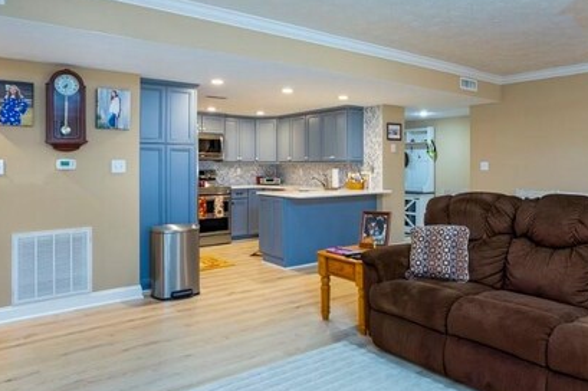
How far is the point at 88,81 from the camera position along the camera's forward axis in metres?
4.69

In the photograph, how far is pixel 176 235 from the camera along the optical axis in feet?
16.5

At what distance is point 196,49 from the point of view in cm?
380

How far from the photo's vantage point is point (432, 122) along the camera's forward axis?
9430mm

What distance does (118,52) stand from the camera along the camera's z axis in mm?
3969

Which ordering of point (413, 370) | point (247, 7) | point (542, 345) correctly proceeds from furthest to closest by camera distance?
point (247, 7) > point (413, 370) > point (542, 345)

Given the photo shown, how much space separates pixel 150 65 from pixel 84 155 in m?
1.09

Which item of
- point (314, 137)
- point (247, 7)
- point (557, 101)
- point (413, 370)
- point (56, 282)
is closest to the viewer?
point (413, 370)

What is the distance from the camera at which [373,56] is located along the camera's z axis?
191 inches

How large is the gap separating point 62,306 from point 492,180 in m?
5.46

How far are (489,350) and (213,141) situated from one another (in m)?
6.54

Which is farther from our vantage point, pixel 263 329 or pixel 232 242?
pixel 232 242

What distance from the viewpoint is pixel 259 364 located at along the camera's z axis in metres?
3.30

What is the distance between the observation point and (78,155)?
4.73 m

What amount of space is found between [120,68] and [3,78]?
35.9 inches

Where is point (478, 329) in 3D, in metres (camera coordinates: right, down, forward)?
(1.04, 0.76, 2.62)

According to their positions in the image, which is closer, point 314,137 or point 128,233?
point 128,233

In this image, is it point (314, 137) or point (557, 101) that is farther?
point (314, 137)

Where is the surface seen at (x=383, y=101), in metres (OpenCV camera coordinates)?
(1.27, -1.34, 6.55)

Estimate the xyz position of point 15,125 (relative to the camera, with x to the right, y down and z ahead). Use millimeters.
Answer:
(-2389, -621, 4408)

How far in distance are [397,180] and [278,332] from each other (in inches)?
152

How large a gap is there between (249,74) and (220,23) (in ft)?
2.99

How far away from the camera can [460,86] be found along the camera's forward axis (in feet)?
19.2
